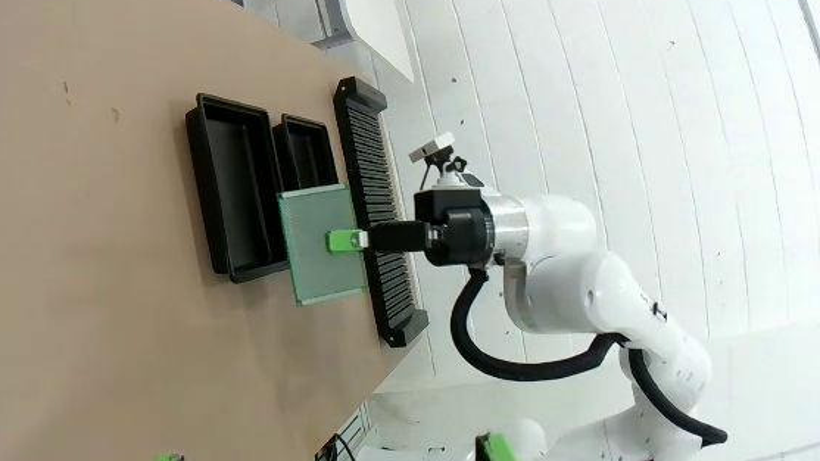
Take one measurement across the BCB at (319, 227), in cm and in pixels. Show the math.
Actual span ~ 12.0 cm
Edge pixels: (312, 187), (332, 300)
Span in the image = sqrt((332 - 312)**2 + (300 - 187)**2) = 115 px
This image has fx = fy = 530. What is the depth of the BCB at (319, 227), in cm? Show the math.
Distance = focal length * actual span / span in the image = 530 * 12.0 / 115 = 55.3 cm
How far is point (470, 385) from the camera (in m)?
2.08
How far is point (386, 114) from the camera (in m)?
2.06
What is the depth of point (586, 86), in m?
1.74
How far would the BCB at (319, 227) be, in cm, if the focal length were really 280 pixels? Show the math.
Distance = focal length * actual span / span in the image = 280 * 12.0 / 115 = 29.2 cm
